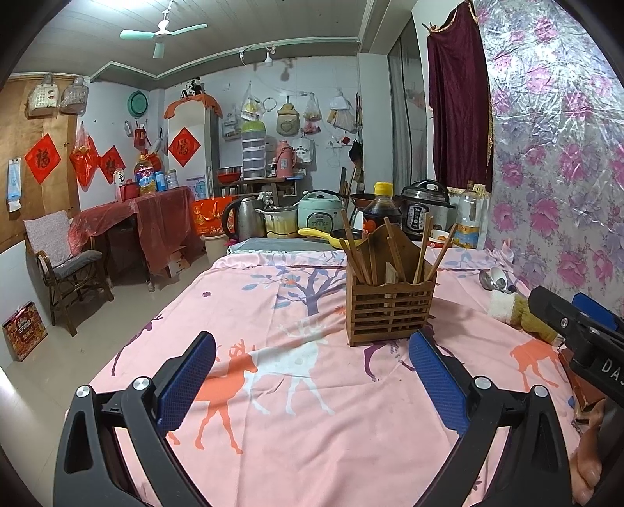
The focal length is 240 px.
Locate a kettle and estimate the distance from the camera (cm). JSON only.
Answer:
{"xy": [244, 222], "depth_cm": 109.8}

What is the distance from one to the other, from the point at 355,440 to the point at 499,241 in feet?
2.776

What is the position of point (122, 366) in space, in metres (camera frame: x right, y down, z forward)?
(-0.348, 0.184, 0.304)

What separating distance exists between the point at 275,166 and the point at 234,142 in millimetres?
649

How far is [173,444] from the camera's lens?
0.202 metres

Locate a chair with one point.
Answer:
(66, 269)

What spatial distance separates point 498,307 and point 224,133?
2851 millimetres

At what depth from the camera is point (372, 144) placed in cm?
216.4

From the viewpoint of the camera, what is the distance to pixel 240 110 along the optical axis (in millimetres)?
2215

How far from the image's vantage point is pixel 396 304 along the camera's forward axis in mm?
383

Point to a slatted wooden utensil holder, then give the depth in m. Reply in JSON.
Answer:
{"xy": [390, 312], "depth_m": 0.381}

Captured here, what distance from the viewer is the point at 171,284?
178.0 cm

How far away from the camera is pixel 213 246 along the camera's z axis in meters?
2.059

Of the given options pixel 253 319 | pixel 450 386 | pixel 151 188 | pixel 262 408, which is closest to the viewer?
pixel 450 386

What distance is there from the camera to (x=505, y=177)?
0.587 metres

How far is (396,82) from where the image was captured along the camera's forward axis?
6.042 ft

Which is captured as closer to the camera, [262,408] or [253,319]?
[262,408]

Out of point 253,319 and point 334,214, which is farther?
point 334,214

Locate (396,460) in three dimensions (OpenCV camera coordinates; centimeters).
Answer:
(9.5, 22.3, 19.5)

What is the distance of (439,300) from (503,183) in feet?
1.772
